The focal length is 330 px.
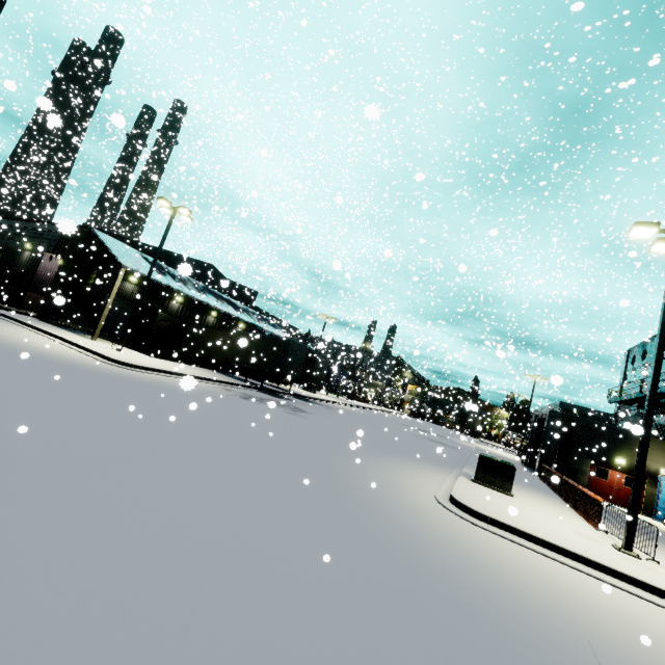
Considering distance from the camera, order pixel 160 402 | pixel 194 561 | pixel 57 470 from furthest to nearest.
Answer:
1. pixel 160 402
2. pixel 57 470
3. pixel 194 561

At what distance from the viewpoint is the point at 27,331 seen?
1844 centimetres

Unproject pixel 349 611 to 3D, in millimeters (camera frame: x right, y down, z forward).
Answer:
(191, 3106, 3701)

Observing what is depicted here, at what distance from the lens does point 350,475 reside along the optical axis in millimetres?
9461

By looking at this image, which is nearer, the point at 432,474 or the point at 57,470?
the point at 57,470

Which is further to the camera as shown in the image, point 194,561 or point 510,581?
point 510,581

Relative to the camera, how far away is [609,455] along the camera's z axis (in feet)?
74.8

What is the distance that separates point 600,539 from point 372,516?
812cm

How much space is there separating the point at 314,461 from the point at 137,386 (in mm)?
7847

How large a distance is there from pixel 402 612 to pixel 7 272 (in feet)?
133

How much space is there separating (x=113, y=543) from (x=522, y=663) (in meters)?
4.69

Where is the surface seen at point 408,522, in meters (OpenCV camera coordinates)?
(1.64, 4.07, 7.13)

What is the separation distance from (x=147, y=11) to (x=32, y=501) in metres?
6.43

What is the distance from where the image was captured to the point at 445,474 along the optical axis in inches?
569

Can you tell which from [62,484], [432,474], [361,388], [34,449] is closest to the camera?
[62,484]

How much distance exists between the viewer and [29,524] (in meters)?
3.51

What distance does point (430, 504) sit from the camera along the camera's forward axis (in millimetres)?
9023

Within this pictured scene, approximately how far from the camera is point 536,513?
10750 mm

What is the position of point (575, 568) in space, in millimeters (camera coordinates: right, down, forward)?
(5390, 5251, 7387)

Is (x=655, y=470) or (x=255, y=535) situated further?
(x=655, y=470)

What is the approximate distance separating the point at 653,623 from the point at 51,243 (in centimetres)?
3882

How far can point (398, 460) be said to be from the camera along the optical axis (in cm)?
1420

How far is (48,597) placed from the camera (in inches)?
107
